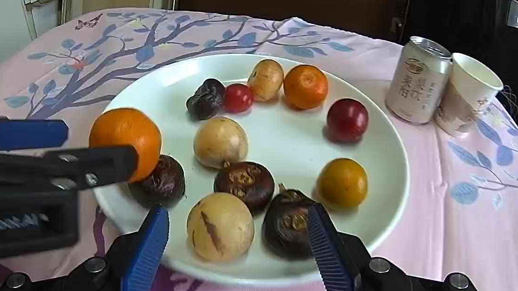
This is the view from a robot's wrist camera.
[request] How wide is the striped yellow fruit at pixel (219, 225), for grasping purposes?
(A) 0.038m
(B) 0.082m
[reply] (A)
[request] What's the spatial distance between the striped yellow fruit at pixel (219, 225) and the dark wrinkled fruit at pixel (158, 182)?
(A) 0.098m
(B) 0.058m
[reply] (B)
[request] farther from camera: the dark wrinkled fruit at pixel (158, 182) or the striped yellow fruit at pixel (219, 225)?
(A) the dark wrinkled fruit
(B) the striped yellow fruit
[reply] (A)
